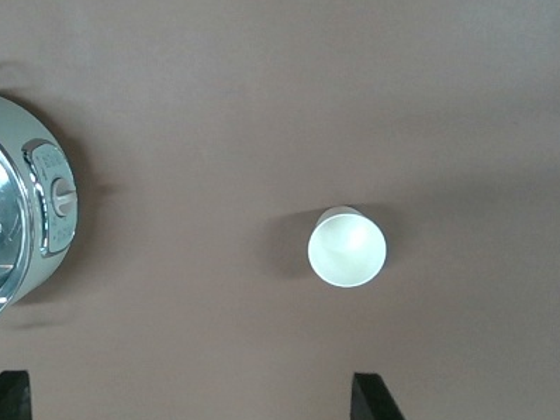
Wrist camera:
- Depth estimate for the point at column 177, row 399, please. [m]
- approx. 0.691 metres
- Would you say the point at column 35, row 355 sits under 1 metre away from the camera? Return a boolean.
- true
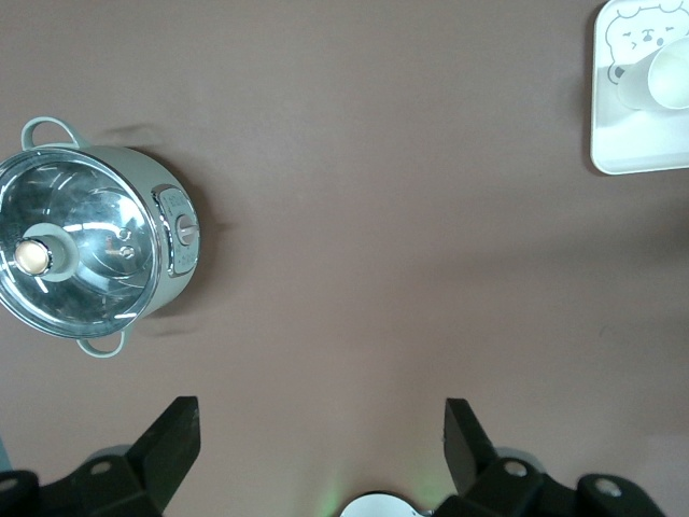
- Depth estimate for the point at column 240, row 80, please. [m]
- approx. 0.582 metres
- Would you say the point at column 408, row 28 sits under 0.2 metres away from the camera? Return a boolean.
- false
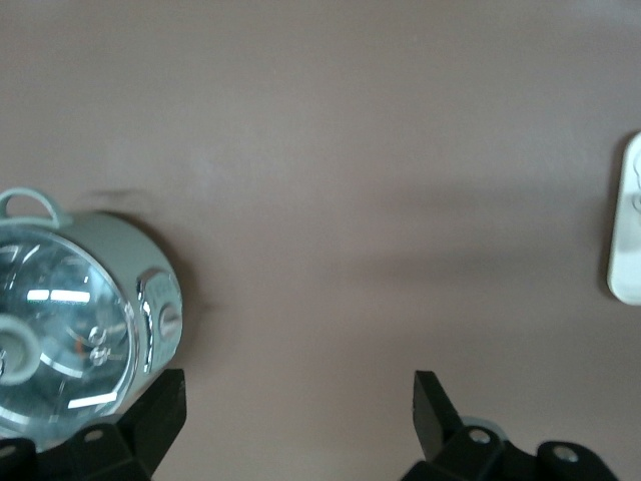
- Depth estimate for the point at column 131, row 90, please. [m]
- approx. 0.496 metres
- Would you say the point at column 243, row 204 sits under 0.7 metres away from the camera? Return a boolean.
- true
